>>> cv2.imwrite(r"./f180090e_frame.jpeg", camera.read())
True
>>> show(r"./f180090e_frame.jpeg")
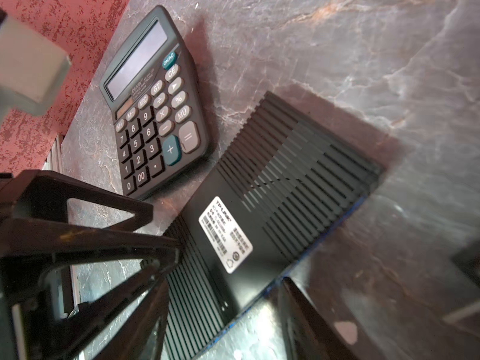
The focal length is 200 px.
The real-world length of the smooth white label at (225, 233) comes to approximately 35 mm.
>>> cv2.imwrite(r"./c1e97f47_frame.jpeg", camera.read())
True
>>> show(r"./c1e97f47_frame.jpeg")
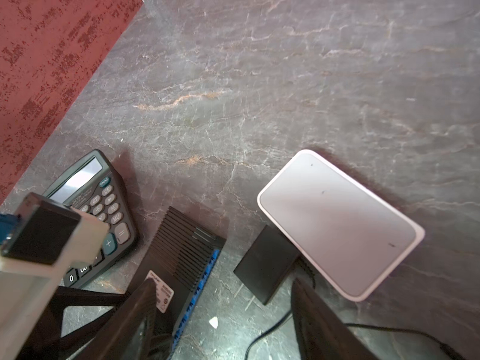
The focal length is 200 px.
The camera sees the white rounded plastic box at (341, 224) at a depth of 159 mm.
